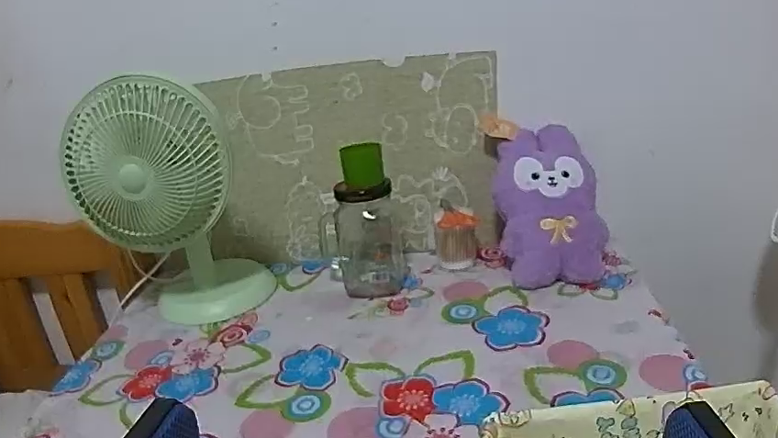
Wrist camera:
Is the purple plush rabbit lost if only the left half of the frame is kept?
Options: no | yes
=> yes
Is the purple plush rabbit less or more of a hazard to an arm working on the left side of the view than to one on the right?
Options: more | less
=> less
